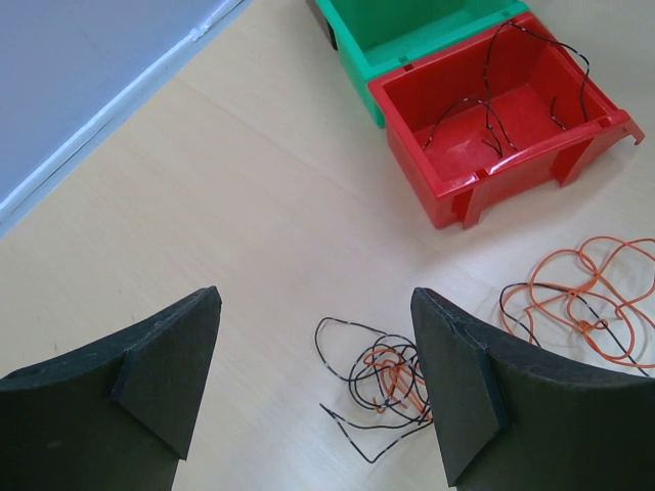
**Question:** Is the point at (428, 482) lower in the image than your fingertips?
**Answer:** yes

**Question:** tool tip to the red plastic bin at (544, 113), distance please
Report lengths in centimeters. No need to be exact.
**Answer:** 32

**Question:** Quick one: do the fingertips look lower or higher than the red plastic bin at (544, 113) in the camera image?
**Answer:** lower

